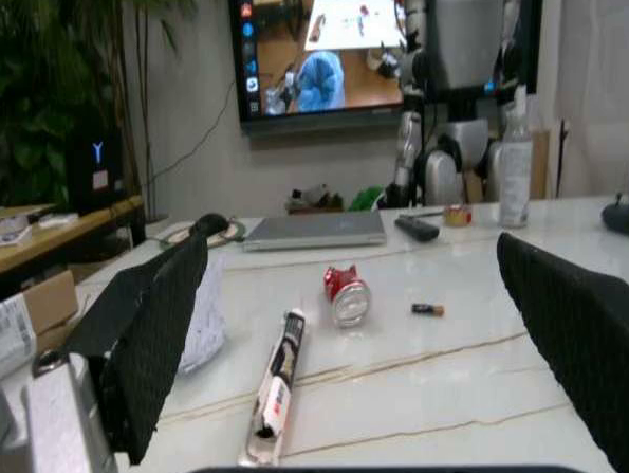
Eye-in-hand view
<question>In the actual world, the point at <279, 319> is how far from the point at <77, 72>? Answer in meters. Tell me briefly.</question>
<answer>approx 2.33 m</answer>
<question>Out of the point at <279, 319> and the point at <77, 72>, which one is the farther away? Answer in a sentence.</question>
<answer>The point at <77, 72> is the more distant one.</answer>
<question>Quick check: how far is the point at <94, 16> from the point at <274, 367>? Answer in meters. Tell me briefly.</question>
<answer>Close to 2.77 m.</answer>
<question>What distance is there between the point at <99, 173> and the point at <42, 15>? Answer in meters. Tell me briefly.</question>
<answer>About 1.21 m apart.</answer>
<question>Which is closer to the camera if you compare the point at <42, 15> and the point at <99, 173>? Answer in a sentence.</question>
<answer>The point at <99, 173> is closer to the camera.</answer>
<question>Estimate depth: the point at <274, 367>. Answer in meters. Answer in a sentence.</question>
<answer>The camera is 0.34 m from the point at <274, 367>.</answer>
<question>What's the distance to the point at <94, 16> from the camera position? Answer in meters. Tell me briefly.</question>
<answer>Looks like 2.34 m.</answer>
